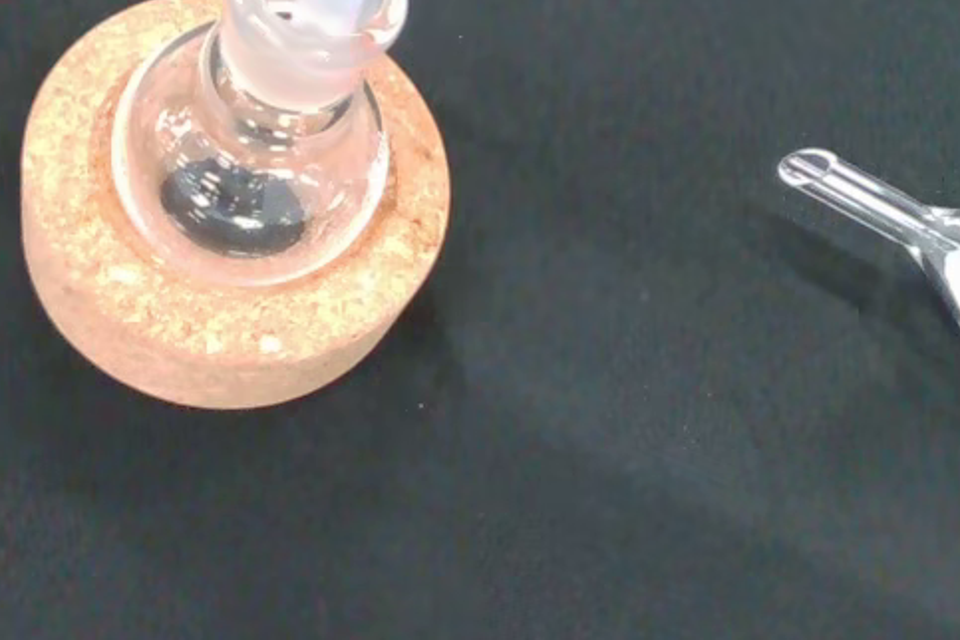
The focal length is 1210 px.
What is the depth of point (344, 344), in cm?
21.6
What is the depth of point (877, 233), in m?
0.308
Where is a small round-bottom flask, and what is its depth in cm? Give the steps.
Pixel: (249, 144)
Opposite edges: (163, 46), (388, 165)
Span in the image = sqrt((388 - 163)^2 + (165 - 46)^2) = 255 px
Actual span ≈ 4.6 cm
Depth = focal length * actual span / span in the image = 1210 * 4.6 / 255 = 21.8 cm
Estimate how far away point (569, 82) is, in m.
0.297
